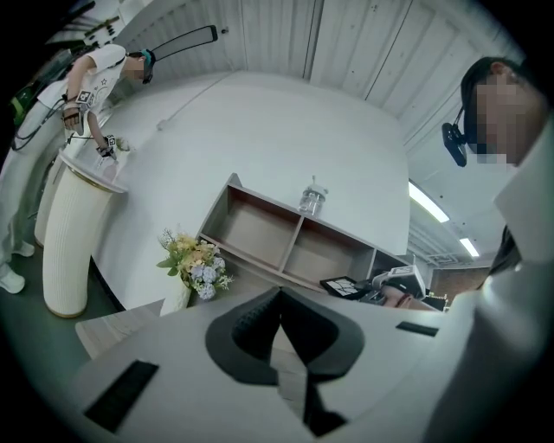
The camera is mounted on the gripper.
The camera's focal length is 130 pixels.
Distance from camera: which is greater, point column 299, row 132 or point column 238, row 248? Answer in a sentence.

Of point column 299, row 132 and point column 238, row 248, the one farther from the camera is point column 299, row 132.

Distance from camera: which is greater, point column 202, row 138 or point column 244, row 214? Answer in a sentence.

Of point column 202, row 138 and point column 244, row 214, the one farther from the camera is point column 202, row 138.

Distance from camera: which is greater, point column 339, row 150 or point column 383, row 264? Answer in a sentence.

Of point column 339, row 150 and point column 383, row 264, the one farther from the camera is point column 339, row 150.

